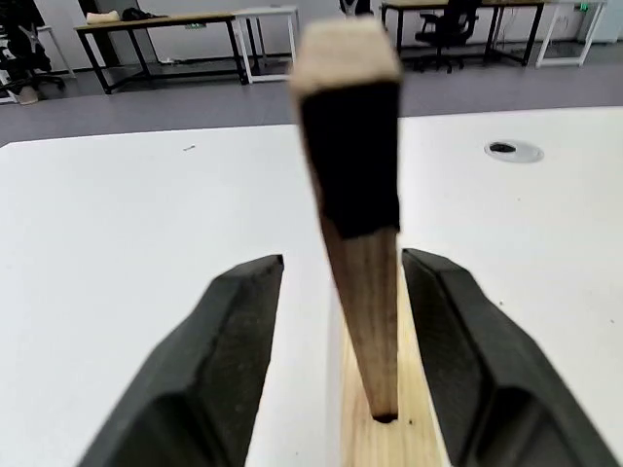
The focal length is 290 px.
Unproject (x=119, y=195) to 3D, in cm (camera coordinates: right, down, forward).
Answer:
(-24.4, -6.3, 34.7)

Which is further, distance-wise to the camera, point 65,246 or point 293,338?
point 65,246

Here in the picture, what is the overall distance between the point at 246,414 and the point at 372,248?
5.1 centimetres

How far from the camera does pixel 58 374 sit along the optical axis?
18.2 centimetres

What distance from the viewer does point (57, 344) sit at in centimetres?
19.8

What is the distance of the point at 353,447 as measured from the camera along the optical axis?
134 mm

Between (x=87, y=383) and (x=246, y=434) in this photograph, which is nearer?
(x=246, y=434)

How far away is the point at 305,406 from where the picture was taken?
0.521 ft

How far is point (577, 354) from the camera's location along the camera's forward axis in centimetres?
17.8

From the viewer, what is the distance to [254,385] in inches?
2.99

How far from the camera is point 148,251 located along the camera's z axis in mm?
268

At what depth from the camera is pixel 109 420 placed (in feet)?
0.154

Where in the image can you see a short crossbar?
(355,195)

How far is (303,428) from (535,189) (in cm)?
33.9

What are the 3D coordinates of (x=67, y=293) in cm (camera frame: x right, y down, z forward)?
(-20.5, 3.5, 23.2)

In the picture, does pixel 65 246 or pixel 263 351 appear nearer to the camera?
pixel 263 351

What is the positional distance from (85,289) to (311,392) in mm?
203

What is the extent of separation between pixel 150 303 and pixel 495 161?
1.341 ft
